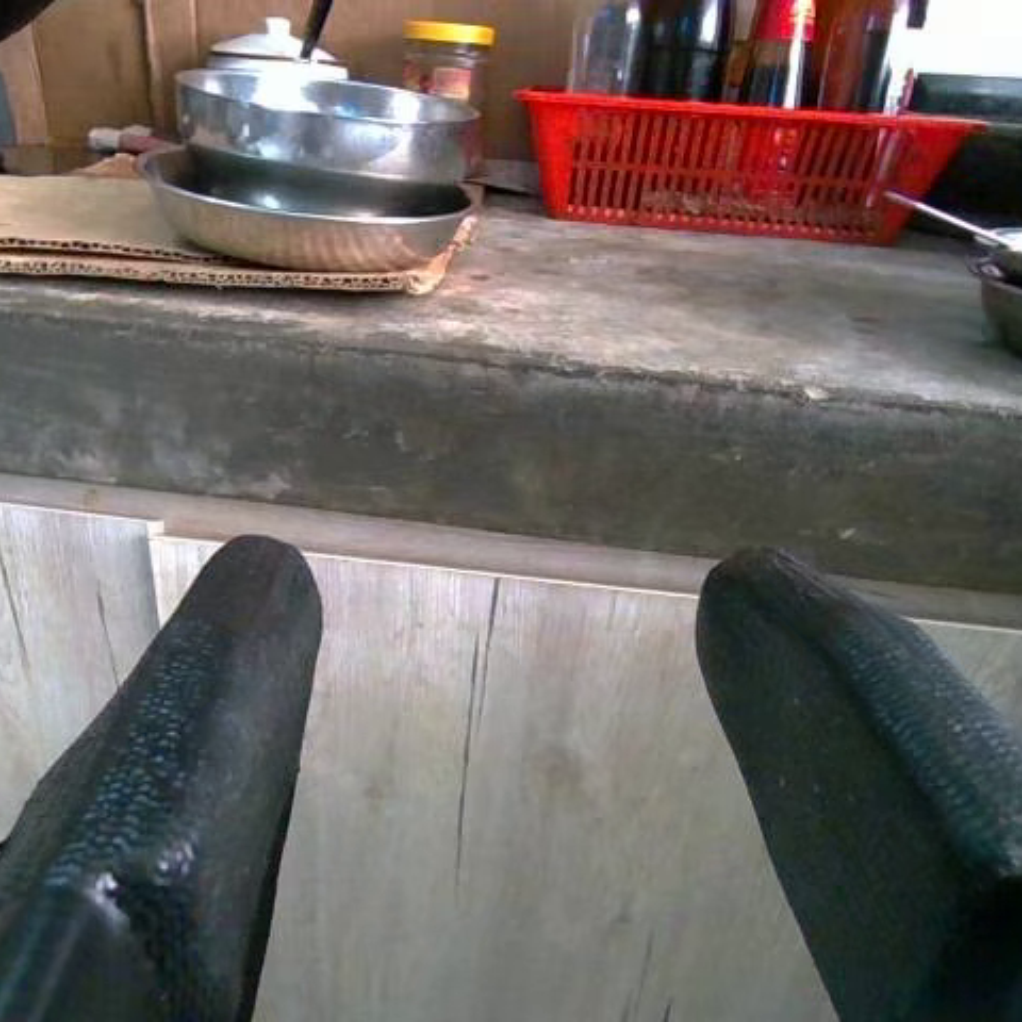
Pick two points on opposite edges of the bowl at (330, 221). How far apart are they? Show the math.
Physical span ≈ 13.0 cm
Edges: (155, 198), (453, 238)
Span in pixels = sqrt((453 - 155)^2 + (238 - 198)^2) = 301 px
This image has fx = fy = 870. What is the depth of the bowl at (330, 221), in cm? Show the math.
Depth = focal length * physical span / span in pixels = 870 * 13.0 / 301 = 37.6 cm
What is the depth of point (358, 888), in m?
0.45
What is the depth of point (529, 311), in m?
0.37
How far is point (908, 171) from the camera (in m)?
0.57
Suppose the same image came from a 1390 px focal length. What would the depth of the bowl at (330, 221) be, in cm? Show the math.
Depth = focal length * physical span / span in pixels = 1390 * 13.0 / 301 = 60.0 cm
